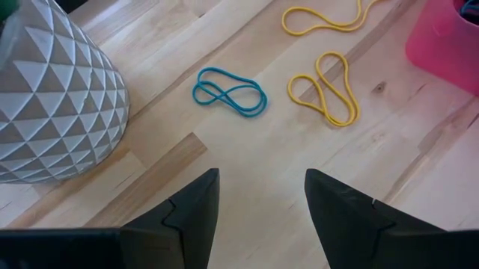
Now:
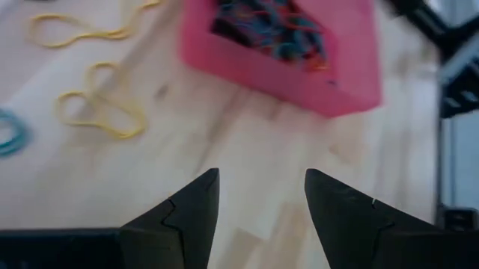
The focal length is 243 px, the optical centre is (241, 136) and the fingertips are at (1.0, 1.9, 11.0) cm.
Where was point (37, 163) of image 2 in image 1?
[267, 129]
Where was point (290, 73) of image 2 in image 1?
out of view
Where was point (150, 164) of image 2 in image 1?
[354, 158]
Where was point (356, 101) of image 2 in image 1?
out of view
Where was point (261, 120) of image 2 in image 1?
out of view
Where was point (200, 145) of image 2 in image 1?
[411, 152]
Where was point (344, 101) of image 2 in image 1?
out of view
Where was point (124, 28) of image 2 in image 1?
[354, 22]
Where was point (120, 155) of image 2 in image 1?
[330, 141]
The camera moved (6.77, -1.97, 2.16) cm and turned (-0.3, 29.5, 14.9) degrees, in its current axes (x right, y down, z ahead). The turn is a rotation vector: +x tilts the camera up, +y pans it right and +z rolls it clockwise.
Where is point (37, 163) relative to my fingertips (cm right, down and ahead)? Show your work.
In image 1: (267, 129)
Lens distortion: small
Without the rotation = (267, 129) rotated by (0.3, -29.5, -14.9) degrees = (134, 138)
Shift in x = 134 − 37 = 97 px
Pixels from centre = 134 − 241 = -107 px
Depth = (focal length × move right − pixels from centre × move ahead) ÷ shift = (243 × 6.77 − (-107) × 2.16) ÷ 97 = (1645.11 − (-231.12)) ÷ 97 = 1876.23 ÷ 97 = 19.3 cm
Right of the camera ≈ -16.4 cm
Down from the camera ≈ 2.1 cm
Offset = (right, down, depth) − fingertips = (-16.4, 2.1, 19.3) − (1.0, 1.9, 11.0) = (-17.4, 0.2, 8.3) cm
Between the fingers? no
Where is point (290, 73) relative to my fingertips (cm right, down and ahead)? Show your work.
In image 1: out of view, so can't triangulate
Depth by eye ≈ 25.6 cm
Right of the camera = (x − centre x) × depth ÷ focal length = (290 − 241) × 25.6 ÷ 243 = 5.2 cm
Down from the camera = (y − centre y) × depth ÷ focal length = (73 − 136) × 25.6 ÷ 243 = -6.6 cm
Offset = (right, down, depth) − fingertips = (5.2, -6.6, 25.6) − (1.0, 1.9, 11.0) = (4.2, -8.5, 14.6) cm
Between the fingers? no
